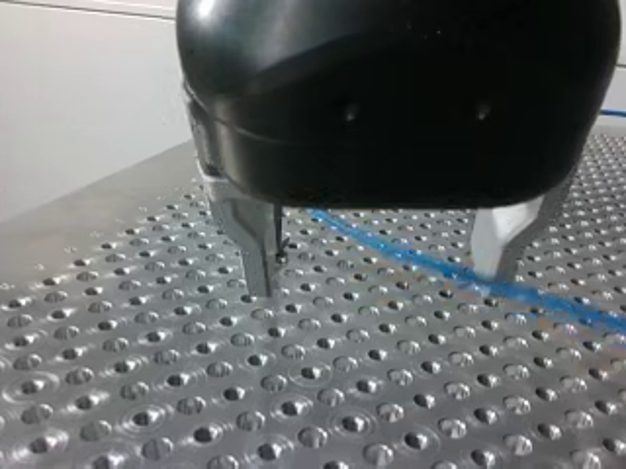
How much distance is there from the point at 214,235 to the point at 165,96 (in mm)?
1114

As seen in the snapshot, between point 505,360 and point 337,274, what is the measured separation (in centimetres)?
8.8

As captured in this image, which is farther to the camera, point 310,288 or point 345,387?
point 310,288

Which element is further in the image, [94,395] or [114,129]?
[114,129]

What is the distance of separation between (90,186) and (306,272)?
0.534ft

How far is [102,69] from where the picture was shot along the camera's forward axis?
53.70 inches

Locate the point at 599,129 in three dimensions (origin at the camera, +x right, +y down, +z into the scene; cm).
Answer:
(30.6, -11.2, 63.0)

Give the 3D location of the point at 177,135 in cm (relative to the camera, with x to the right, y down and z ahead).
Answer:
(-30.9, -22.5, 137.6)

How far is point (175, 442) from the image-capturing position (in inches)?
6.79

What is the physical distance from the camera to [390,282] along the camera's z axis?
10.83 inches

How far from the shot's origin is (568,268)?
302 mm

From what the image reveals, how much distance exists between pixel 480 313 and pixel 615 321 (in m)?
0.060

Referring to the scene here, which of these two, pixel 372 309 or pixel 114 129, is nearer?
pixel 372 309

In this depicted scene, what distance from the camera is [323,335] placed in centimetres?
23.1

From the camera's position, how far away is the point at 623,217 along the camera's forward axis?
381 mm

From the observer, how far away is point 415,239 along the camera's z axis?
32.6 centimetres

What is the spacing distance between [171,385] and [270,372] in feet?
0.110

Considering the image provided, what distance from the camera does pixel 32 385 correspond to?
7.61 inches

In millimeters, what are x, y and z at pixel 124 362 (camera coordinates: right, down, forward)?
(-65, 44, 207)

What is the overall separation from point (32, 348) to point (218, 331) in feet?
0.210

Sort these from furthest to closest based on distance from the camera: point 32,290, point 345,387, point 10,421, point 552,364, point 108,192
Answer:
point 108,192
point 32,290
point 552,364
point 345,387
point 10,421

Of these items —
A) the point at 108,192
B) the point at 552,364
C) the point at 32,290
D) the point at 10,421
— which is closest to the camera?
the point at 10,421

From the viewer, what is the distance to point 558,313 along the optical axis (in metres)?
0.258
